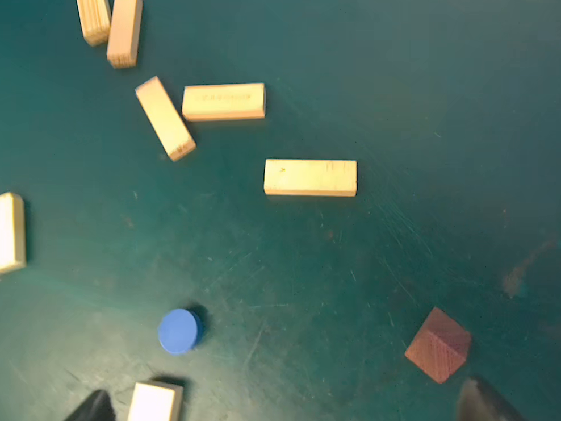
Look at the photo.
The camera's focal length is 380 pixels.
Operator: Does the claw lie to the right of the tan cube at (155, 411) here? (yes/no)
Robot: Yes
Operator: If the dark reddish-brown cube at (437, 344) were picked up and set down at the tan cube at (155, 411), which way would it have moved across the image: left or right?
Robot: Left
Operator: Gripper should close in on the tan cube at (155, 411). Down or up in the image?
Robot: Down
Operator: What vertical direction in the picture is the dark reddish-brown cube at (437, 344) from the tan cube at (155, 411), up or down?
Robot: Up
